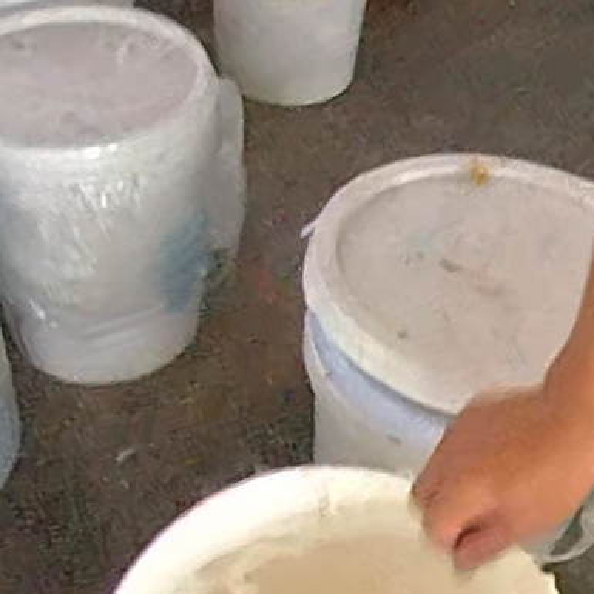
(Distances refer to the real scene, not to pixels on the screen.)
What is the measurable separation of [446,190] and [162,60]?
40.4 centimetres

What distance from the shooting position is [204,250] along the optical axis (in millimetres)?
1016

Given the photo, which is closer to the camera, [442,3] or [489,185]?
[489,185]

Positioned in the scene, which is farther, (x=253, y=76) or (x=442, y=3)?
(x=442, y=3)

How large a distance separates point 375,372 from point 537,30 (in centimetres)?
156.2

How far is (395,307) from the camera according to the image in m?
0.69

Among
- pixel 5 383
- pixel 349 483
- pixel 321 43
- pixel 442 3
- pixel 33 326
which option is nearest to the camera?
pixel 349 483

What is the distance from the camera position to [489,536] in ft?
1.64

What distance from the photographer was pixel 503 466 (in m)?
0.49

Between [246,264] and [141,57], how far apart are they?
28.2 cm

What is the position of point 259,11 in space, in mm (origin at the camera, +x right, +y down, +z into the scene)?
(-62, -482, 1475)

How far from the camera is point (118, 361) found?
3.564 feet

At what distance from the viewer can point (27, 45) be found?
41.17 inches

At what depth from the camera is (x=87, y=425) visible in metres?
1.05

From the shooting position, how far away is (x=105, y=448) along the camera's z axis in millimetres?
1059

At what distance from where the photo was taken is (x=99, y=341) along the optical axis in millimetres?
1041

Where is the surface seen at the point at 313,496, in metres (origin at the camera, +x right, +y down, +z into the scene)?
(0.013, 0.150, 0.650)

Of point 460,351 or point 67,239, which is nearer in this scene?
point 460,351

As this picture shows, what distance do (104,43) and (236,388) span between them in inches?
17.79

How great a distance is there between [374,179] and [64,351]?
0.46m

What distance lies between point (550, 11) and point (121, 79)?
134.0cm

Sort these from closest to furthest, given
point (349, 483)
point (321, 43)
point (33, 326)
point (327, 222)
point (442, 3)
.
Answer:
point (349, 483) → point (327, 222) → point (33, 326) → point (321, 43) → point (442, 3)

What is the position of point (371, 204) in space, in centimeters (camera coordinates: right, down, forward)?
(6.8, -8.4, 79.2)
